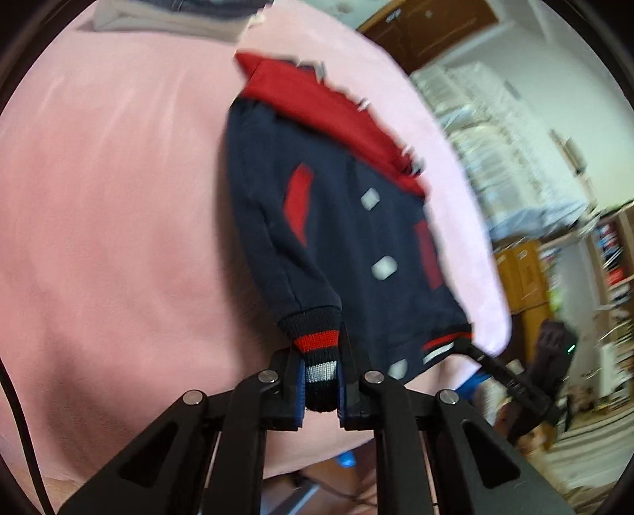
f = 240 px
Which is at a greater distance from the camera, the point at 319,294 or the point at 402,221?
=> The point at 402,221
How far away does the pink blanket at 111,221 sit from the point where this was shot?
=> About 95 mm
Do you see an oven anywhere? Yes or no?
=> No
